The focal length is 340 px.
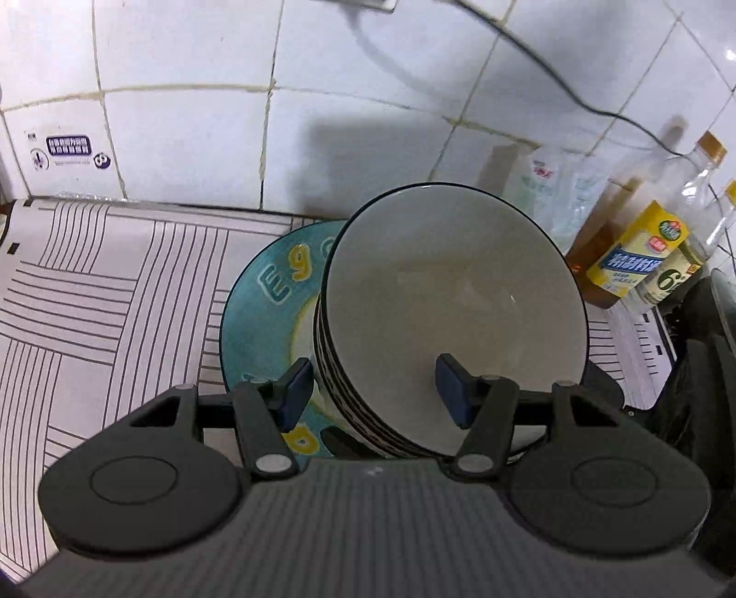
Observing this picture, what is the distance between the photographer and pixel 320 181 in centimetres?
27.3

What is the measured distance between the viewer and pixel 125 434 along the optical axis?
0.202 ft

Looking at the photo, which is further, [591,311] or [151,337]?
[591,311]

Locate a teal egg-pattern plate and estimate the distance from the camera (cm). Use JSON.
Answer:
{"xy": [272, 294], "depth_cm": 22.6}

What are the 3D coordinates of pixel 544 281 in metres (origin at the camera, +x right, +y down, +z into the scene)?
(0.093, -0.007, 0.167)

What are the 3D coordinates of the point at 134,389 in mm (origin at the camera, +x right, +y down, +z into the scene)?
(-166, 67, 196)

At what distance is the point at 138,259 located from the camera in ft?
0.82

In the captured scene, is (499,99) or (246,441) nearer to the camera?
(246,441)

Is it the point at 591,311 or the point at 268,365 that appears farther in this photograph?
the point at 591,311

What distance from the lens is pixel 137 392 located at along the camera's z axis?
0.20m

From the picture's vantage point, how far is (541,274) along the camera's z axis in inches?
6.59

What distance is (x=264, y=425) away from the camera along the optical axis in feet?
0.25

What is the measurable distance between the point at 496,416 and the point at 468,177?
248mm

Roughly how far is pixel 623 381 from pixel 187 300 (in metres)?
0.47

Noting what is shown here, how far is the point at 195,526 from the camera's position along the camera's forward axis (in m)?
0.04

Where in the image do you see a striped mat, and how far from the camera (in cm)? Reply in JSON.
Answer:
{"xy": [92, 285], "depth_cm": 22.3}

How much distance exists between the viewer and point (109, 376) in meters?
0.19

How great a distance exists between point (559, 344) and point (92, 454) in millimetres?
189

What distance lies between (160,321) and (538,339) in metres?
0.26
